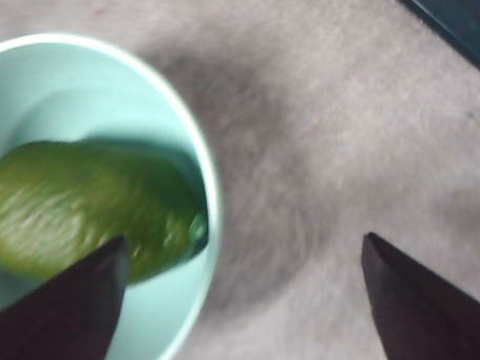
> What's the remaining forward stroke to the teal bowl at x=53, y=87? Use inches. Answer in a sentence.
The along-axis distance from the fingertips to the teal bowl at x=53, y=87 works out to 2.8 in.
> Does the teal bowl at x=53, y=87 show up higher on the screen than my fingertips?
Yes.
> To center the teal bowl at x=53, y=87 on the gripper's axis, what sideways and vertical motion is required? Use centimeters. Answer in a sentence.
To line the gripper up with the teal bowl at x=53, y=87 in its own frame, it should move 7.3 cm left and 2.4 cm up.
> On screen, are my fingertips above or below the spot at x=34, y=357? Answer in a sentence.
The fingertips appear above the spot at x=34, y=357 in the picture.
